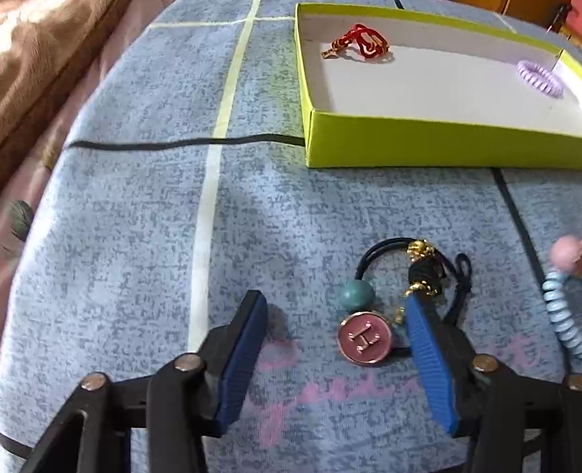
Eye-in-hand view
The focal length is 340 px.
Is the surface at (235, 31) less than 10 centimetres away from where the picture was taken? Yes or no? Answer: No.
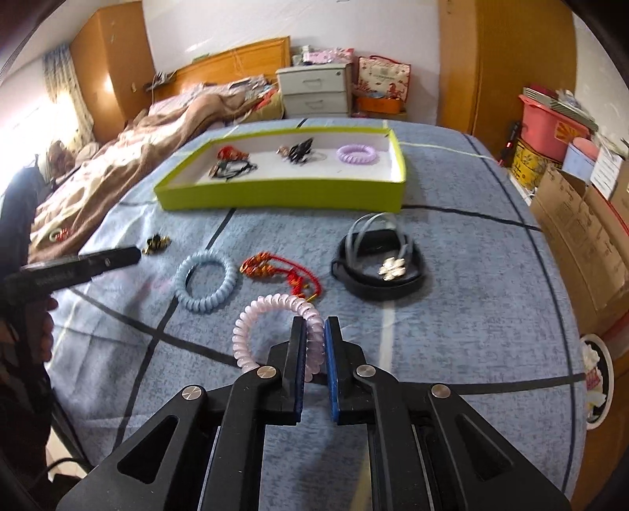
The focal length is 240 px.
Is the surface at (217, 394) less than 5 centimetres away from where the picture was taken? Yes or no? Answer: No.
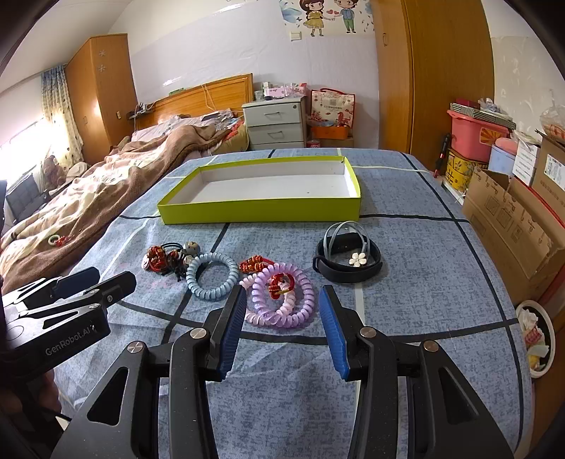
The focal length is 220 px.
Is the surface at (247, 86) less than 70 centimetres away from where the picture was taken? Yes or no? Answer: No.
